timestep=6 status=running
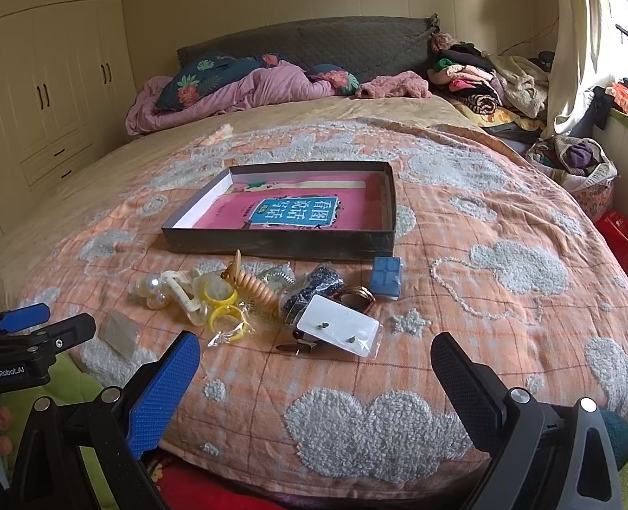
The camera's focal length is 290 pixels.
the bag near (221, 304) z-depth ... 26.2 cm.
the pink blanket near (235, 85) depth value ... 141.9 cm.
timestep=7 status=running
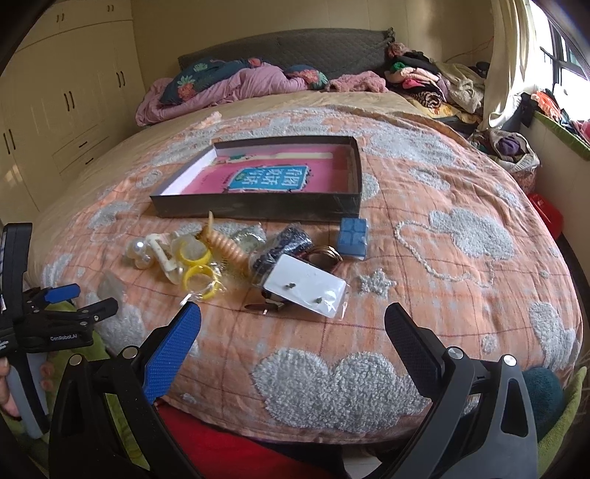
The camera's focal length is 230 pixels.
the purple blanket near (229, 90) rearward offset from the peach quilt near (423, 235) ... 106.0 cm.
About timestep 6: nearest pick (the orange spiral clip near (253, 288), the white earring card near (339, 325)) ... The white earring card.
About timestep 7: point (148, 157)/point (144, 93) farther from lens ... Point (144, 93).
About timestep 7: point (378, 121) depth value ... 62.4 cm.
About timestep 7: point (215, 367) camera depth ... 16.9 cm.
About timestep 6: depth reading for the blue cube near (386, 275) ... 27.8 cm.
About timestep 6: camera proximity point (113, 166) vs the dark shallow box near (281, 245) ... The dark shallow box near (281, 245).
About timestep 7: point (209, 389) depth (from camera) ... 16.7 cm.
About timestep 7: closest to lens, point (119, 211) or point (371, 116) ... Point (119, 211).
